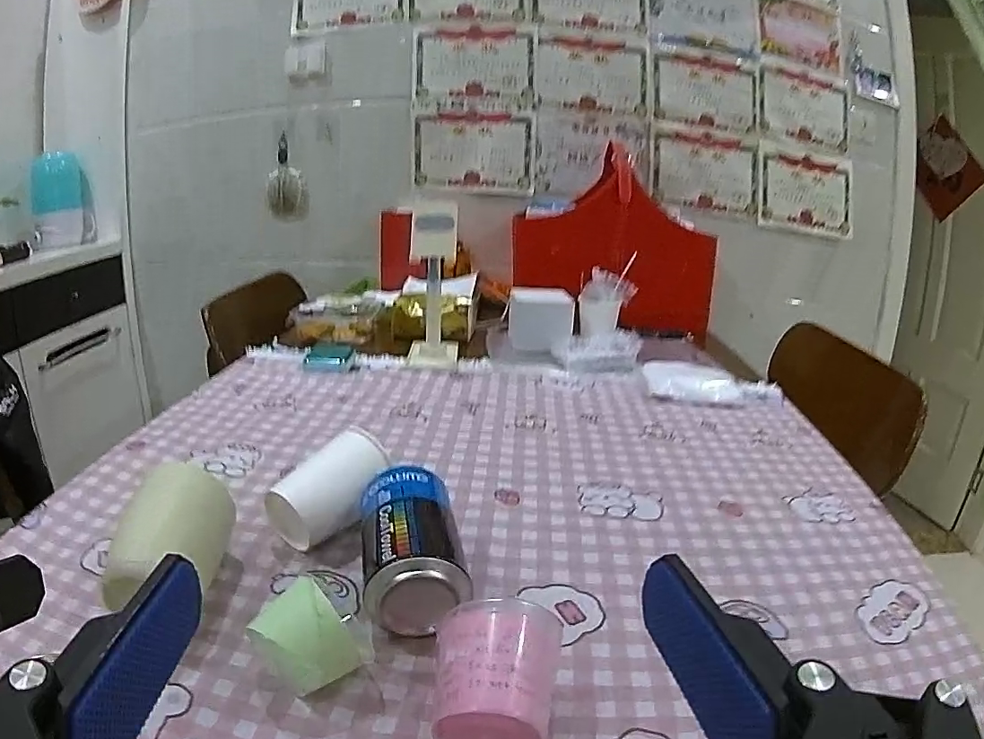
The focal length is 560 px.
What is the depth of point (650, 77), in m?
1.00
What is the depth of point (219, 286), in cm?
139.1
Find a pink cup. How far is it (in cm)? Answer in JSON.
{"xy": [499, 648], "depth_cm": 24.9}
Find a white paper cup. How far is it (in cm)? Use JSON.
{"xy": [314, 502], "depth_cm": 38.9}
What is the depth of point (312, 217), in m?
1.28
